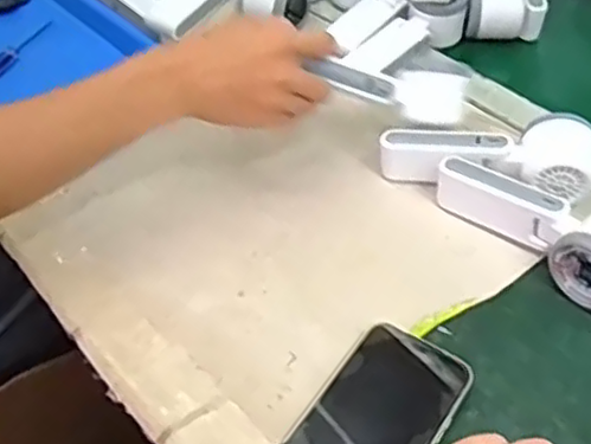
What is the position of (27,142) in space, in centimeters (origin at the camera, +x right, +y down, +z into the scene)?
(-18.1, -5.4, 51.7)

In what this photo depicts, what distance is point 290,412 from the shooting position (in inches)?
19.51

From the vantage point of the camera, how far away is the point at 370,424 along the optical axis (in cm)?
47.5

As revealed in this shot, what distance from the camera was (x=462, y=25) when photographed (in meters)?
0.801

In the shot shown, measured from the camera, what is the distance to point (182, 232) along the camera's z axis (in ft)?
2.020

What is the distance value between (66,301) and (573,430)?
361mm

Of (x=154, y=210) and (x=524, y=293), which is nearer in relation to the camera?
(x=524, y=293)

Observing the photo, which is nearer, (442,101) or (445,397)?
(445,397)

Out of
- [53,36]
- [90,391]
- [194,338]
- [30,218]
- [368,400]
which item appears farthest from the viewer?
[90,391]

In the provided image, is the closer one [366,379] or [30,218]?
[366,379]

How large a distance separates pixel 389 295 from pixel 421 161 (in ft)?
0.420

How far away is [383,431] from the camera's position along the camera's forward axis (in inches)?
18.59

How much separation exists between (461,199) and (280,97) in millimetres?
167

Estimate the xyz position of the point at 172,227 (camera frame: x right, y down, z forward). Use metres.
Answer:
(-0.101, 0.005, 0.626)

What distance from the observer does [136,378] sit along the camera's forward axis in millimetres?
517

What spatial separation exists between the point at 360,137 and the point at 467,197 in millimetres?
121

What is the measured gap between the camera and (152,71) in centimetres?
55.2

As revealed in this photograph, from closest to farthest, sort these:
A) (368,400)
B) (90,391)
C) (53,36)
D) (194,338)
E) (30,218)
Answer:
1. (368,400)
2. (194,338)
3. (30,218)
4. (53,36)
5. (90,391)

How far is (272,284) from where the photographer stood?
1.864 ft

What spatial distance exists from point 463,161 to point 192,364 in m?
0.262

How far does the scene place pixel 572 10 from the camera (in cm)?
93.9

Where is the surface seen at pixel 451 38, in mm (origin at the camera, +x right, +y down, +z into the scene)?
(165, -194, 809)

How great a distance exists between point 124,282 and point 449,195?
0.874 ft
